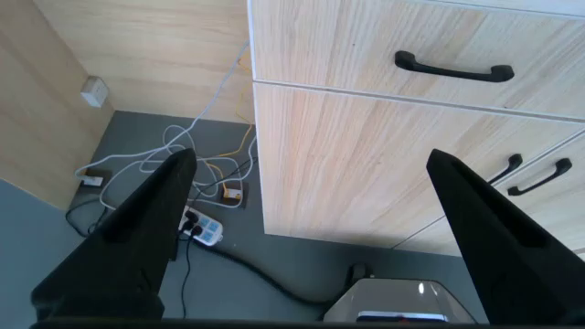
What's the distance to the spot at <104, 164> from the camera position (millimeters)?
1073 mm

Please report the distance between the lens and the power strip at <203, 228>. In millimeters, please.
995 mm

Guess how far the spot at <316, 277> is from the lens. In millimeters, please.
973 mm

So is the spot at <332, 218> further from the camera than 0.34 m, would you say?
yes

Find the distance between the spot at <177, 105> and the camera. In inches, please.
44.3 in

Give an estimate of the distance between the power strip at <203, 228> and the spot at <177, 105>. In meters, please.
0.469 m

